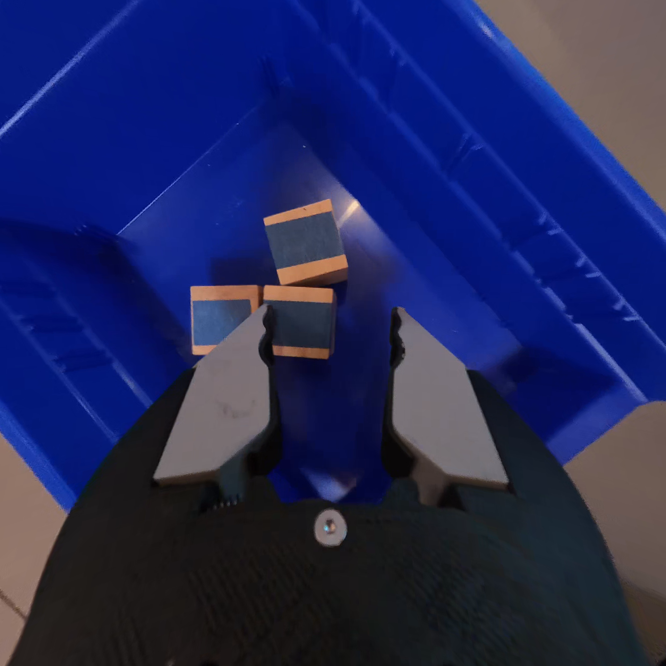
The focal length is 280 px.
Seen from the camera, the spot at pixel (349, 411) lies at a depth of 0.195 m.
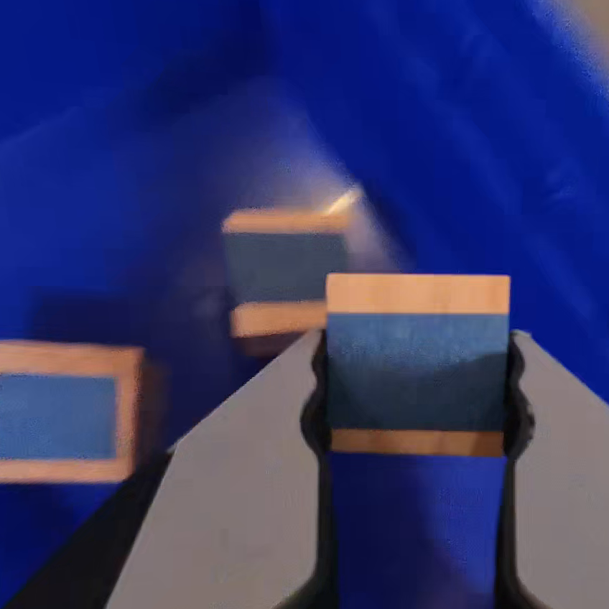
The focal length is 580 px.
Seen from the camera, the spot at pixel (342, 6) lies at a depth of 0.226 m.
